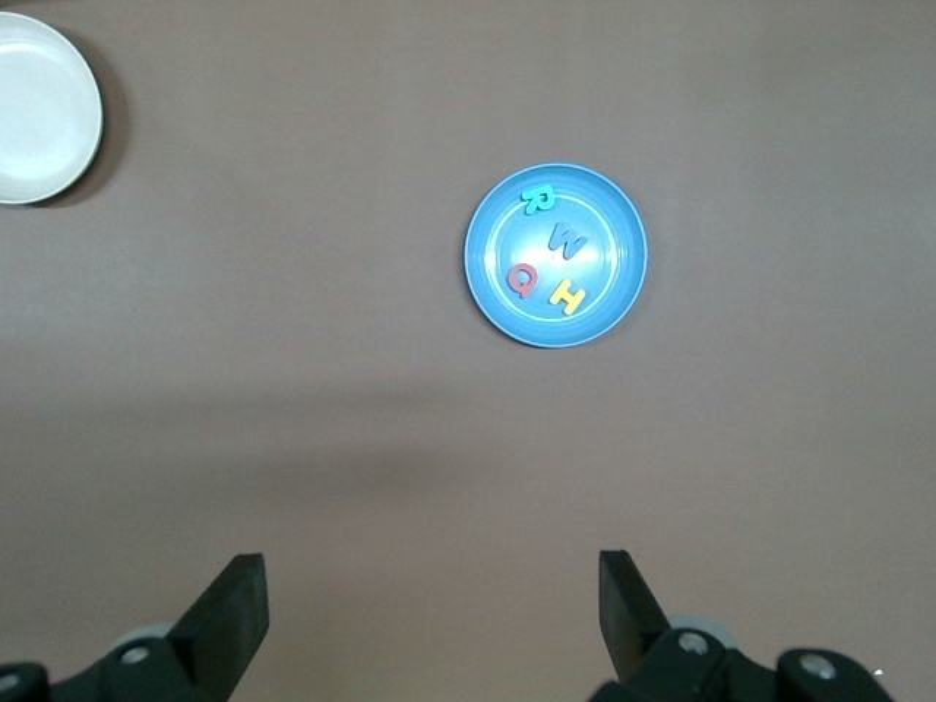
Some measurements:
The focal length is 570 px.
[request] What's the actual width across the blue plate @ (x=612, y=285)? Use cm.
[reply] 19.8
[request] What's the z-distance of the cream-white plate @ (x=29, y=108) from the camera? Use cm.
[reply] 62.0
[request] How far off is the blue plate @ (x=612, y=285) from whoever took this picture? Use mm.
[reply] 626
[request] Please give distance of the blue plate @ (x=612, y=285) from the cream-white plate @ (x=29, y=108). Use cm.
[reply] 67.2
